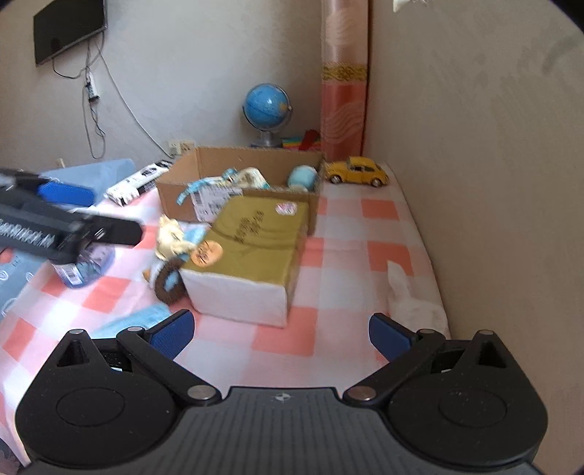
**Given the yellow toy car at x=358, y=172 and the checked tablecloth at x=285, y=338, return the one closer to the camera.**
checked tablecloth

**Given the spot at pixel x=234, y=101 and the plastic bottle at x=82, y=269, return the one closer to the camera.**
plastic bottle at x=82, y=269

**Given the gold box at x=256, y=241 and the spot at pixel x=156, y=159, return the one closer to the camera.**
gold box at x=256, y=241

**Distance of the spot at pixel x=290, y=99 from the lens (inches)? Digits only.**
45.7

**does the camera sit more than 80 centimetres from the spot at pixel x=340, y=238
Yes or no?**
No

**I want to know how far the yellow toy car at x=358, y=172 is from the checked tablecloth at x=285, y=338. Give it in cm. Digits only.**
33.4

